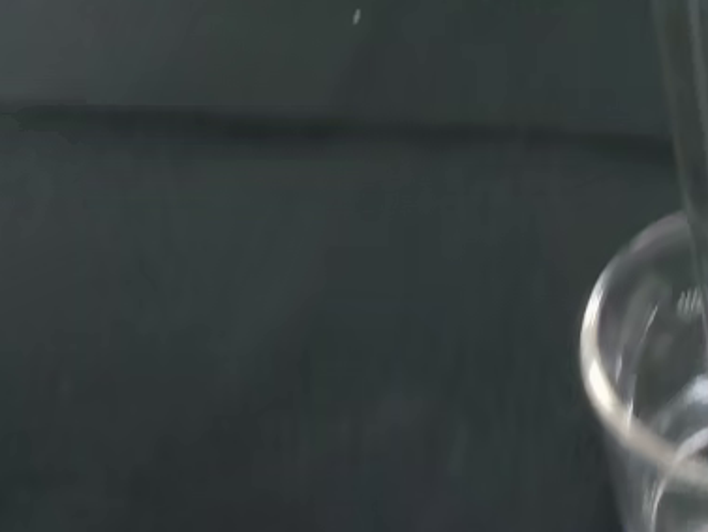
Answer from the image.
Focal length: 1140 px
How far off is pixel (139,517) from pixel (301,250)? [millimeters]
Roughly 106 mm
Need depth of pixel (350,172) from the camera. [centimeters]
Roughly 43.2 cm
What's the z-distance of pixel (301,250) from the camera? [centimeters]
Roughly 41.1 cm
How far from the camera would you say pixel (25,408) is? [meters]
Roughly 0.399 m
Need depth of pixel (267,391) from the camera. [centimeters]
Roughly 37.5 cm
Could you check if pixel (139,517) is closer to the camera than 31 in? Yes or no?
Yes
